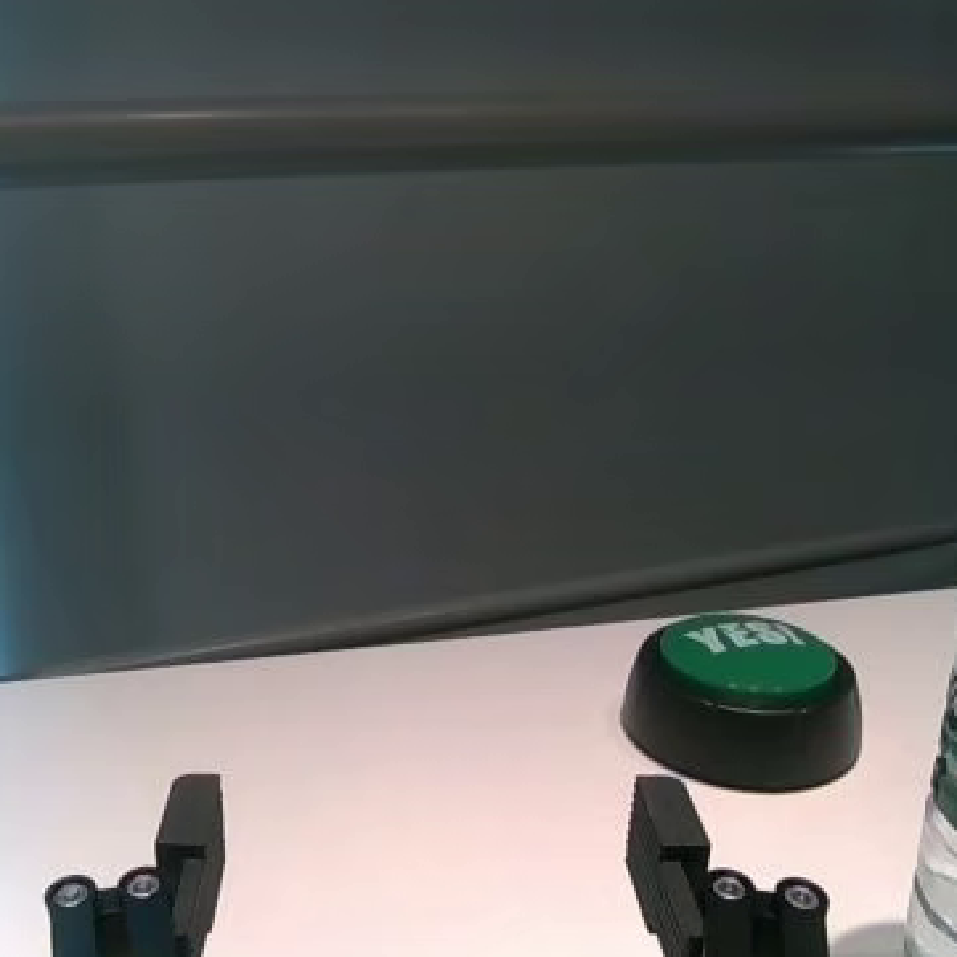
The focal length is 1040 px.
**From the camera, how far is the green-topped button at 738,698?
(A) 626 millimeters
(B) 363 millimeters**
(B) 363 millimeters

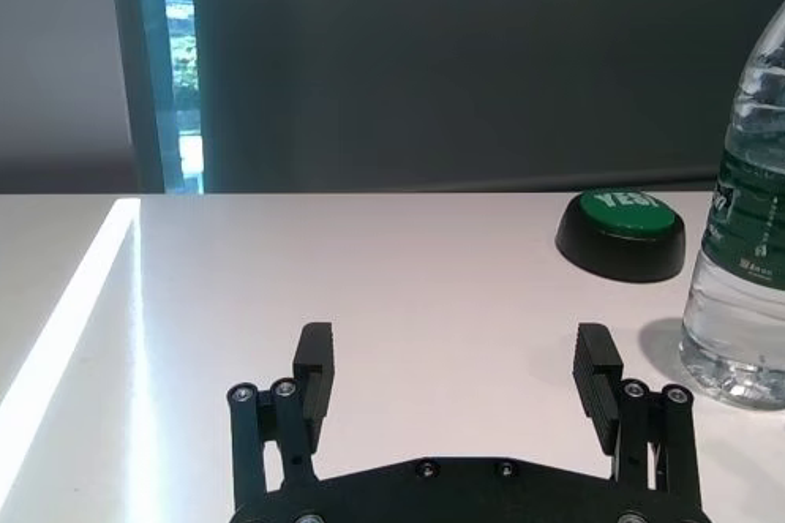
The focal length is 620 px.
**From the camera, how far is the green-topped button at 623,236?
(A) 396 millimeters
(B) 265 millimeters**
(A) 396 millimeters

